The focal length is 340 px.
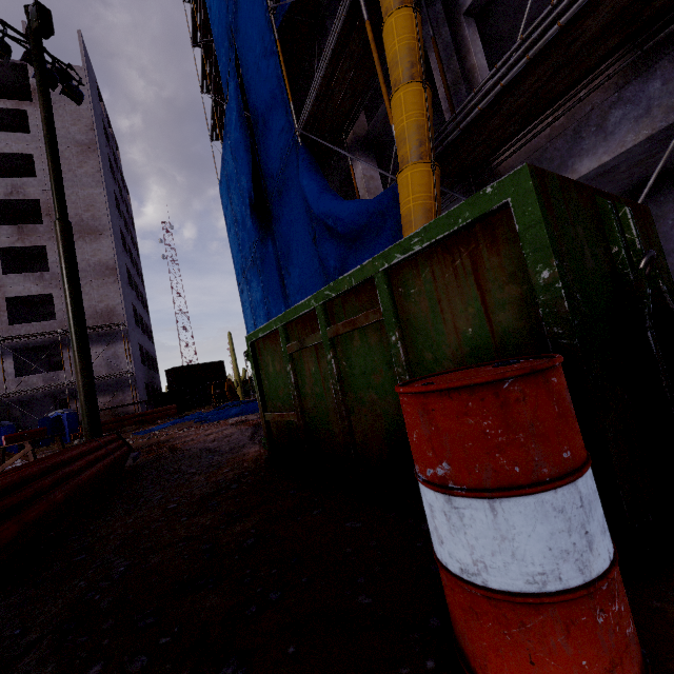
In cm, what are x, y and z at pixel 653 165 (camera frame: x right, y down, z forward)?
(604, -327, 643)

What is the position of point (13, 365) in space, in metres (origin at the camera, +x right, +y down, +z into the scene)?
(-24.10, 2.16, 25.08)

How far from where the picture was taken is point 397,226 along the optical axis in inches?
238

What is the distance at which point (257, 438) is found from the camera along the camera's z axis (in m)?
6.86

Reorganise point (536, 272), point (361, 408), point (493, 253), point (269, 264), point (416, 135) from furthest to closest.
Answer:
point (269, 264)
point (416, 135)
point (361, 408)
point (493, 253)
point (536, 272)

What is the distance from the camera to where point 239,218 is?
1962 cm

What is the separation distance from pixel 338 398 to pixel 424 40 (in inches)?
324

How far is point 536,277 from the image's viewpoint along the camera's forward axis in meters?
1.44

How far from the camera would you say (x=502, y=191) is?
1.51 meters

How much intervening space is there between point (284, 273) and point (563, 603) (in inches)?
507

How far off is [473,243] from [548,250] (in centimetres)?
40

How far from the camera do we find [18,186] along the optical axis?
2711 centimetres

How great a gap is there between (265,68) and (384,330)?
12855 millimetres

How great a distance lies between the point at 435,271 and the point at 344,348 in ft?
3.46

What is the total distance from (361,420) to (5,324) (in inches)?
1332

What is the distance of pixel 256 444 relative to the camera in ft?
20.1

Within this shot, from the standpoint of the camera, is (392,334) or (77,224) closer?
(392,334)

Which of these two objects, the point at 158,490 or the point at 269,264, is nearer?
the point at 158,490

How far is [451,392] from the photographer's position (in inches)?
38.6

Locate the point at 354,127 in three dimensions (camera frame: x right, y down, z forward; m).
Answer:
(0.53, -6.41, 10.34)

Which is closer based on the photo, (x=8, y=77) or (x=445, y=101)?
(x=445, y=101)

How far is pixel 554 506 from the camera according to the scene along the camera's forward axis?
0.90 metres

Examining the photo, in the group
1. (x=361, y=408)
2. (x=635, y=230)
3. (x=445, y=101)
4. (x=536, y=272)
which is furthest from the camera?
(x=445, y=101)
